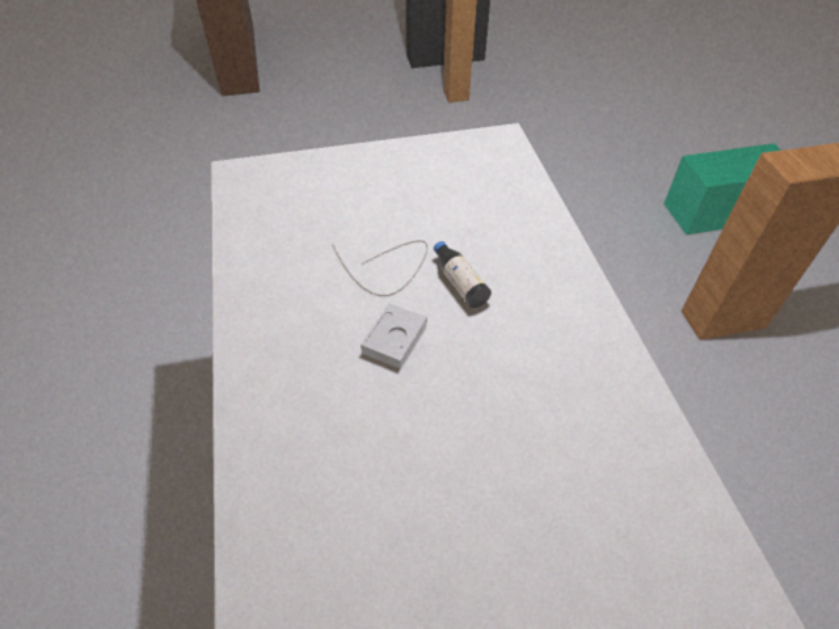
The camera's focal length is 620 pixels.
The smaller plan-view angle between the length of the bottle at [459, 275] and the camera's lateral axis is 62°.
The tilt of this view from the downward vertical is 40°.
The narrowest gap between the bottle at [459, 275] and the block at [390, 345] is 0.089 meters.
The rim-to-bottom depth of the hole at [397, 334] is 0.007 meters.
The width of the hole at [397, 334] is 0.035 meters.
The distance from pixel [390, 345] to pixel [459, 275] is 0.207 meters.
